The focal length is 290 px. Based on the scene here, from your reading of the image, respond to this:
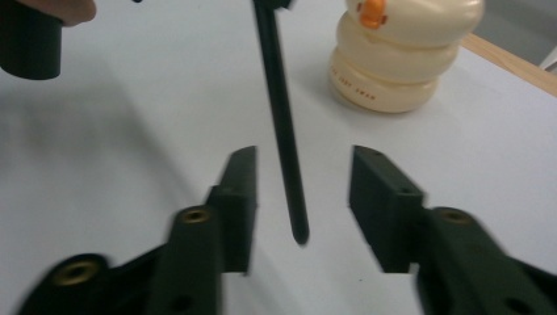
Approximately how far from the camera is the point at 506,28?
53.32 inches

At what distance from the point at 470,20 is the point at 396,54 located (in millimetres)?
51

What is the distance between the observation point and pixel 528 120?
271mm

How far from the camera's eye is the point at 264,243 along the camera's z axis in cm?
17.6

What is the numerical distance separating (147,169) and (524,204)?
276 millimetres

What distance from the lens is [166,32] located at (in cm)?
32.2

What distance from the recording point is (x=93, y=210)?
181 mm

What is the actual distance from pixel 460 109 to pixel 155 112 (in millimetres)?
281

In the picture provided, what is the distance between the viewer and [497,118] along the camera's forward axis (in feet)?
0.880

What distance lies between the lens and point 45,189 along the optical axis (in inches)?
7.39

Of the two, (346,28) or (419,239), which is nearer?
(419,239)

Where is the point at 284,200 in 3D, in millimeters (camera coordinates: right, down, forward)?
(4, 29, 196)

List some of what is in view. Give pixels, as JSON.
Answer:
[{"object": "makeup brush", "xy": [281, 124]}]

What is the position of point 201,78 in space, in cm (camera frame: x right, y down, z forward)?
(-7.4, -7.6, 27.5)

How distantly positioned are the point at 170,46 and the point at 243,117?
136 mm

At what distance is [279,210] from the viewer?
19.1 cm

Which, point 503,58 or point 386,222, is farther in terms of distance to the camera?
point 503,58

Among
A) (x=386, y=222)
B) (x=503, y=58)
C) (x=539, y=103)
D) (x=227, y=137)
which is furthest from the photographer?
(x=503, y=58)
